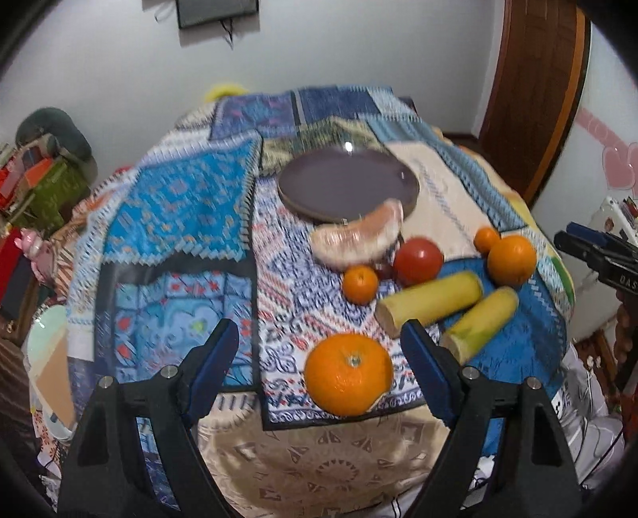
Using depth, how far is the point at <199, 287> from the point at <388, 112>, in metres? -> 0.58 m.
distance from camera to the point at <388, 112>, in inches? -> 21 in.
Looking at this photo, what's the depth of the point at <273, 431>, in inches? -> 6 in.
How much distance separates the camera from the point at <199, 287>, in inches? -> 9 in.
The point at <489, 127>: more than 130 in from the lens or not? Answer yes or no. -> No.
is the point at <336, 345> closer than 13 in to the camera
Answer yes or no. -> Yes.
